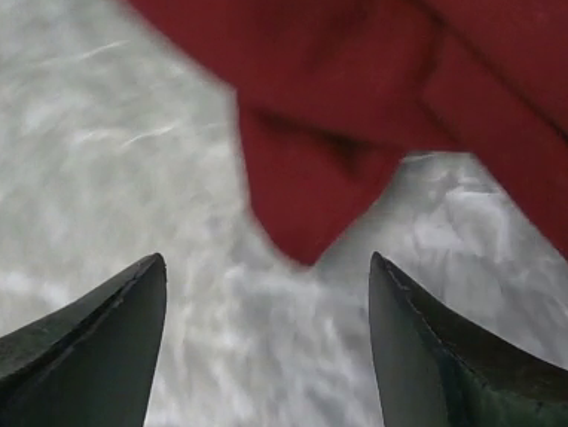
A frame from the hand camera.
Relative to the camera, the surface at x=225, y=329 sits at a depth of 0.22 m.
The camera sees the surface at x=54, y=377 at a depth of 0.08 m.
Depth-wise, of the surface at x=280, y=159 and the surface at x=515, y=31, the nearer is the surface at x=515, y=31.
